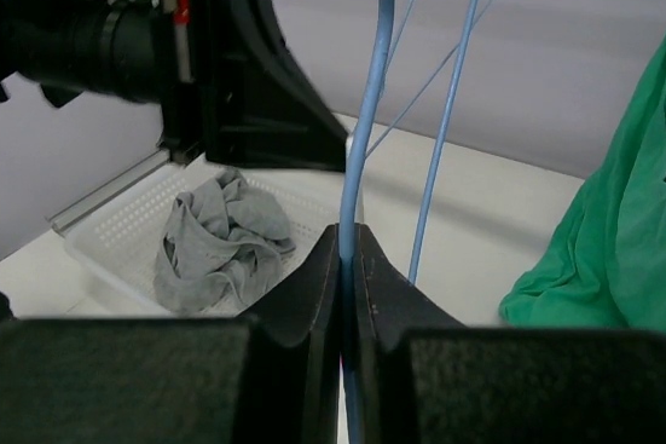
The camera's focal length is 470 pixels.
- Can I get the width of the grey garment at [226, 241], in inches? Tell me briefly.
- I'd estimate 6.9 inches.
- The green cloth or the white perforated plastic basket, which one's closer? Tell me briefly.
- Pretty sure it's the green cloth.
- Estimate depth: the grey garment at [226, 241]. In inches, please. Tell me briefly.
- Close to 25.8 inches.
